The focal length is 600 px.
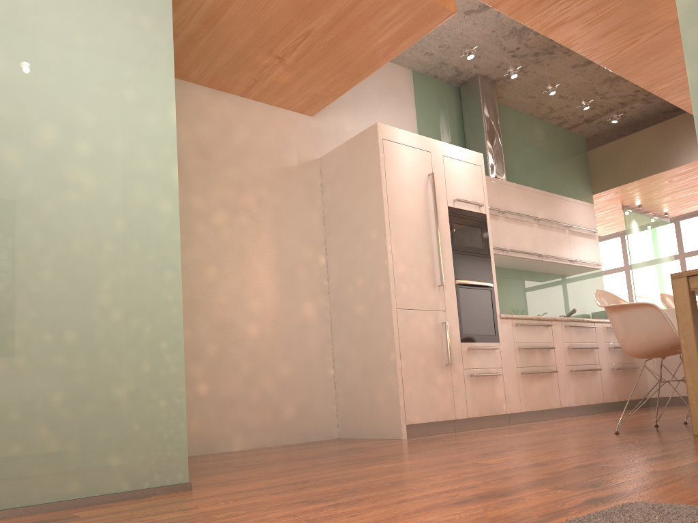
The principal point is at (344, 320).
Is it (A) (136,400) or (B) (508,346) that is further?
(B) (508,346)

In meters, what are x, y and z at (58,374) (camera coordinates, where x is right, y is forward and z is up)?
(-0.97, 2.04, -0.19)

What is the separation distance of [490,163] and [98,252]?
452 cm

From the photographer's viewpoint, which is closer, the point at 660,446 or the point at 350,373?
the point at 660,446

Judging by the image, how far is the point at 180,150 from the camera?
418cm

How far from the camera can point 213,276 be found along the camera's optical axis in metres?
4.19

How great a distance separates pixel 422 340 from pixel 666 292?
579 cm

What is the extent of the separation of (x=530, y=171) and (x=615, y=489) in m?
5.71

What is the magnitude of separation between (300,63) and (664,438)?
3.25 meters

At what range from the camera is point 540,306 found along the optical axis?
21.4 ft

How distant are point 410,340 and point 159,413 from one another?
2.34 meters

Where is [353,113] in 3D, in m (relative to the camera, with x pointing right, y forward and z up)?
(0.08, 5.25, 1.80)

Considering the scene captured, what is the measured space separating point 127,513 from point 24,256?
0.93 meters

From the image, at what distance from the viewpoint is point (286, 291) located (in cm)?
455

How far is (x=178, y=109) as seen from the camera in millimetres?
4221

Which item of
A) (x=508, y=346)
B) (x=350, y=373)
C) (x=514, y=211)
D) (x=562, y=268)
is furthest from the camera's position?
(x=562, y=268)

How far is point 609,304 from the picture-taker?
12.0 ft

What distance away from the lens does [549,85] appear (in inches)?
217

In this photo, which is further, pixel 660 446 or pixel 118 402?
pixel 660 446

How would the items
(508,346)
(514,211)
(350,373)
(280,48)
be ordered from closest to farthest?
(280,48) < (350,373) < (508,346) < (514,211)

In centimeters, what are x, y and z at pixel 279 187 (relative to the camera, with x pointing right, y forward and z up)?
(-51, 465, 102)

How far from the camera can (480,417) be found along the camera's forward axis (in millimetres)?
4617

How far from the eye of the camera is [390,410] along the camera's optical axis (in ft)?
13.7
